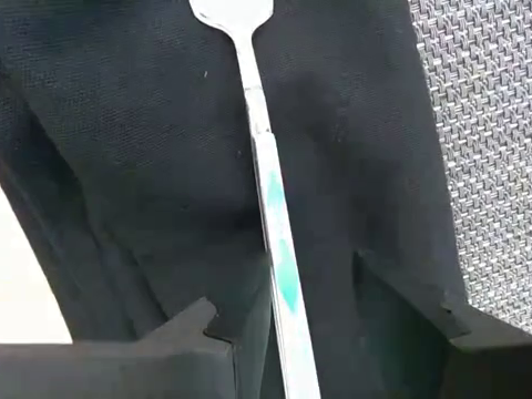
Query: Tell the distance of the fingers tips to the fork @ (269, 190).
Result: 28 mm
